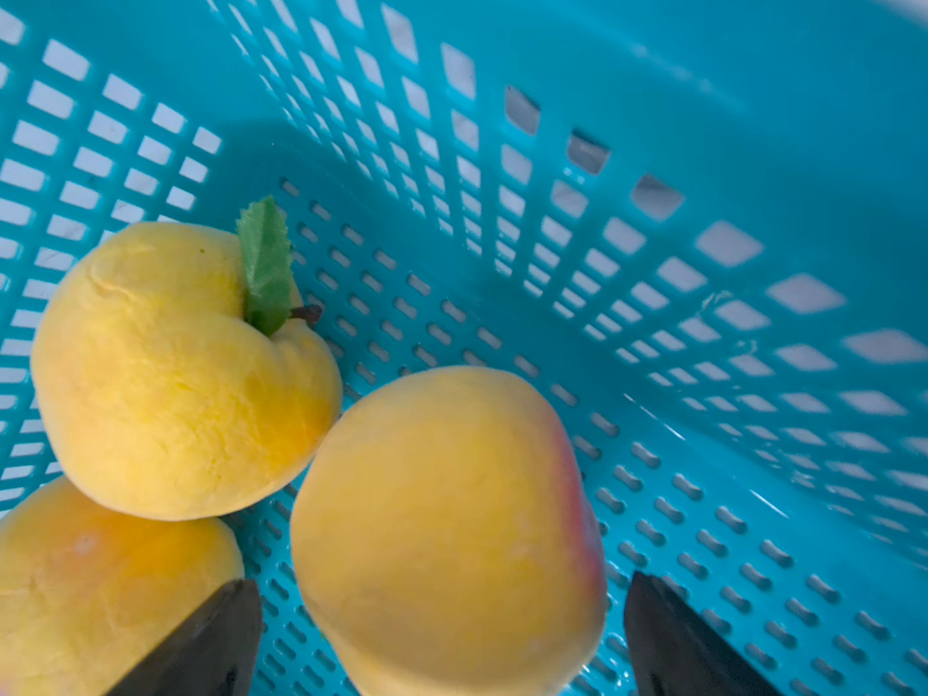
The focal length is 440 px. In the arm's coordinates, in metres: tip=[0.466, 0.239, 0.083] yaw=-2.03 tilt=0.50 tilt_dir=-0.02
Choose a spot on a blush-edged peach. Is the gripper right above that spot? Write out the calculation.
Blush-edged peach: at (446, 547)
Going straight down, the gripper lands at: (444, 605)
Offset right in the image: about 0.002 m
Offset up in the image: about 0.016 m
Image right, in the arm's axes = (cos(yaw), sin(yaw)) = (cos(-2.03), sin(-2.03)) = (-0.443, -0.896)
Image up, in the arm's axes = (-sin(yaw), cos(yaw)) = (0.896, -0.443)
Move = offset right * image right + offset up * image up = 0.002 * (-0.443, -0.896) + 0.016 * (0.896, -0.443) = (0.013, -0.009) m
Goal = tip + move = (0.466, 0.239) + (0.013, -0.009) = (0.479, 0.230) m
Distance to move = sqrt(0.013^2 + (-0.009)^2) = 0.016 m
Lined up (within 0.02 m)? 0.016 < 0.02, so yes
